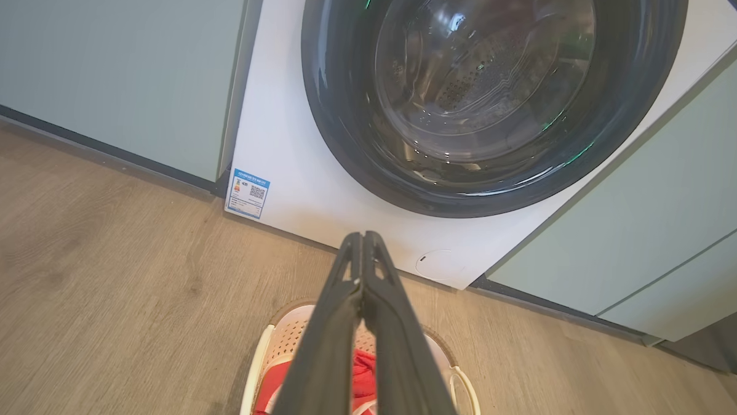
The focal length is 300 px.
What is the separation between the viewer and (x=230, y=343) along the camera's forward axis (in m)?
0.48

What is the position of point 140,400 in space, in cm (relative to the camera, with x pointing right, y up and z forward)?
(-30.1, -25.5, 38.8)

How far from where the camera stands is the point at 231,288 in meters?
0.55

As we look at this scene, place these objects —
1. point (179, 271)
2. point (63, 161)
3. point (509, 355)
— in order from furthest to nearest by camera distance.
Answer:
point (509, 355), point (63, 161), point (179, 271)

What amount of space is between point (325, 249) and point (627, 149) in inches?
24.28

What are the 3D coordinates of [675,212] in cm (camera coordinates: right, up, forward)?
(64.5, -1.1, 60.4)

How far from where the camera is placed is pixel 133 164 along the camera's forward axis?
2.052ft

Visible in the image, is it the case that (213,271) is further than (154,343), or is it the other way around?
(213,271)

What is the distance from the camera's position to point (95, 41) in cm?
42.1

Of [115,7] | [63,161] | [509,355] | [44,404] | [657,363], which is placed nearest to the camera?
[44,404]

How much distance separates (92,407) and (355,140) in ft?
1.62

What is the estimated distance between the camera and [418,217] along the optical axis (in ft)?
1.98

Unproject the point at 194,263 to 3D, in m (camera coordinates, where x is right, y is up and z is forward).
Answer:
(-0.319, -0.103, 0.551)

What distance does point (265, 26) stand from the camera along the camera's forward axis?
39.6 centimetres

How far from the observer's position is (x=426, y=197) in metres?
0.53

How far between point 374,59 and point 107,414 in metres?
0.58

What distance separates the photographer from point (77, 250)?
48.2cm

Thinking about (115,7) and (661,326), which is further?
(661,326)

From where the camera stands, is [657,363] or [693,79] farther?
[657,363]

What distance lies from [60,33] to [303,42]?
0.37 meters

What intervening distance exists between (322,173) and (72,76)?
16.73 inches

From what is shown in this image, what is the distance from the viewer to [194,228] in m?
0.60

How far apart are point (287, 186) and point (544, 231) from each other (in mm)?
545
